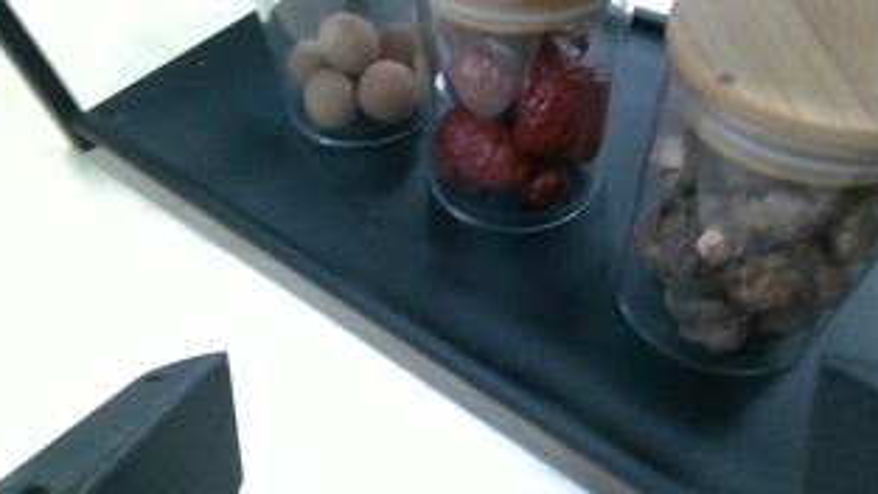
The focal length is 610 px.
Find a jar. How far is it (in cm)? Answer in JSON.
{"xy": [520, 54], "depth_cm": 16.7}
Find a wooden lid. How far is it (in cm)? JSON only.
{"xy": [856, 77], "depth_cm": 11.5}
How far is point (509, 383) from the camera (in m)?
0.172
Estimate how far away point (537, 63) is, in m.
0.171
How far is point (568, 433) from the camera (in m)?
0.164
